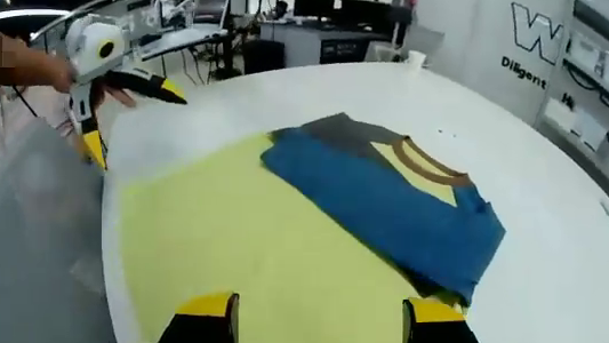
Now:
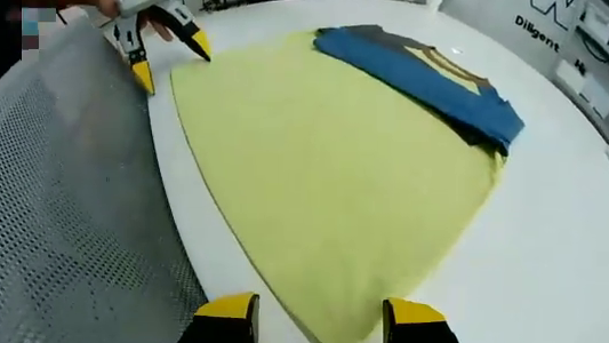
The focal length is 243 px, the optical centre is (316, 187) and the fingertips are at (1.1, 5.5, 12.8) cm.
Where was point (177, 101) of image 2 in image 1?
[121, 229]
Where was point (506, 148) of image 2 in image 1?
[469, 295]
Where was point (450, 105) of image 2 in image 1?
[411, 243]
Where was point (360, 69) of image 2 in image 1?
[308, 198]
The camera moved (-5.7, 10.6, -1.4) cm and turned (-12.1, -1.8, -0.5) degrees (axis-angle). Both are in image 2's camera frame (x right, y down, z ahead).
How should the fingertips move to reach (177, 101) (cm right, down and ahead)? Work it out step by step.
In image 1: (121, 229)
Lens distortion: too large to triangulate
Depth: about 22.5 cm
Right of the camera: about -15.5 cm
Down from the camera: about -9.6 cm
From the fingertips = (right, down, depth) - fingertips = (-15.5, -9.6, 22.5) - (1.1, 5.5, 12.8) = (-16.6, -15.1, 9.7) cm
If I closed now, would that point be between the fingertips? no
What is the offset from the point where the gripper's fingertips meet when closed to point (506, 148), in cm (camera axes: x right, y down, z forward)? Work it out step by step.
In image 1: (469, 295)
Lens distortion: too large to triangulate
Depth: about 20.1 cm
Right of the camera: about 20.6 cm
Down from the camera: about -4.3 cm
From the fingertips = (right, down, depth) - fingertips = (20.6, -4.3, 20.1) - (1.1, 5.5, 12.8) = (19.5, -9.8, 7.3) cm
If I closed now, would that point be between the fingertips? no
